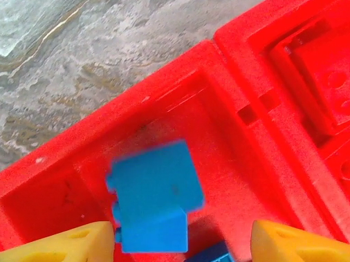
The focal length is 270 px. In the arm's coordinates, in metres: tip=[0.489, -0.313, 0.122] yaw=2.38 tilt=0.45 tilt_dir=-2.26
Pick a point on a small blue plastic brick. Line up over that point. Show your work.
Small blue plastic brick: at (154, 204)
Going straight down, the gripper lands at: (185, 198)
Error right in the picture ≈ -0.017 m
Error up in the picture ≈ -0.002 m
Picture right, in the arm's axes = (cos(yaw), sin(yaw)) = (cos(2.38), sin(2.38)) = (-0.724, 0.690)
Picture up, in the arm's axes = (-sin(yaw), cos(yaw)) = (-0.690, -0.724)
Move = error right * picture right + error up * picture up = -0.017 * (-0.724, 0.690) + (-0.002) * (-0.690, -0.724) = (0.014, -0.010) m
Goal = tip + move = (0.489, -0.313) + (0.014, -0.010) = (0.503, -0.323) m
Length of the move = sqrt(0.014^2 + (-0.010)^2) = 0.017 m
Lined up to begin with (within 0.02 m)? 0.017 < 0.02, so yes
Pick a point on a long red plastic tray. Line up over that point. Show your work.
Long red plastic tray: at (229, 59)
Going straight down, the gripper lands at: (185, 198)
Error right in the picture ≈ 0.019 m
Error up in the picture ≈ 0.065 m
Picture right, in the arm's axes = (cos(yaw), sin(yaw)) = (cos(2.38), sin(2.38)) = (-0.724, 0.690)
Picture up, in the arm's axes = (-sin(yaw), cos(yaw)) = (-0.690, -0.724)
Move = error right * picture right + error up * picture up = 0.019 * (-0.724, 0.690) + 0.065 * (-0.690, -0.724) = (-0.059, -0.034) m
Goal = tip + move = (0.489, -0.313) + (-0.059, -0.034) = (0.430, -0.347) m
Length of the move = sqrt((-0.059)^2 + (-0.034)^2) = 0.068 m
Lined up to begin with (within 0.02 m)? 0.068 >= 0.02, so no
